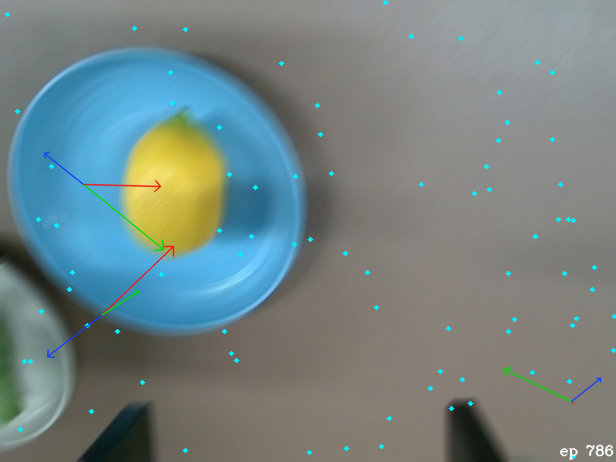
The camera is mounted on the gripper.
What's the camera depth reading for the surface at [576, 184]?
Around 13.0 inches.
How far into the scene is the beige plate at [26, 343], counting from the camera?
Around 16.1 inches.
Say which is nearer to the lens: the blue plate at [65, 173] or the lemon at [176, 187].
The lemon.
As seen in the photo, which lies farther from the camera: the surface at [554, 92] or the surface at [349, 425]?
The surface at [349, 425].
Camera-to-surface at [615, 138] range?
Around 12.4 inches.
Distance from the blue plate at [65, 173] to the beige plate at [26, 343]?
Around 6.0 inches.
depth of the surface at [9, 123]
Around 14.0 inches.
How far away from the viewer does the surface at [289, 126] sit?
Around 13.2 inches.
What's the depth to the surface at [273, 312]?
Around 15.3 inches.
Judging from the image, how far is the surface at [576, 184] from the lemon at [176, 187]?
Around 10.3 inches.
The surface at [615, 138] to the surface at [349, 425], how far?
Around 11.7 inches.
